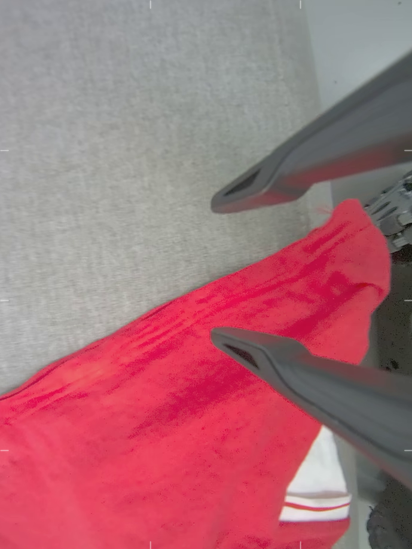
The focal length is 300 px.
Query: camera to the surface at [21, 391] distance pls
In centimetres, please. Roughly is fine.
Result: 16
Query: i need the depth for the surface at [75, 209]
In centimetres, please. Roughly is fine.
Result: 16
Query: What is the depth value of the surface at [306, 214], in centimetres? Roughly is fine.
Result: 16
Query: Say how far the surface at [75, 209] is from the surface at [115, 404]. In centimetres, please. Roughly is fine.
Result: 11
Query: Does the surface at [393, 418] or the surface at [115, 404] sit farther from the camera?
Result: surface at [115, 404]
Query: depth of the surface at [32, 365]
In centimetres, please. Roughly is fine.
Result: 16
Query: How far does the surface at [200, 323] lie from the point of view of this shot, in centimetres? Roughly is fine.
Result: 16
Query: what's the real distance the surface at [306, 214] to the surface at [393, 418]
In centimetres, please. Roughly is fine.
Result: 12
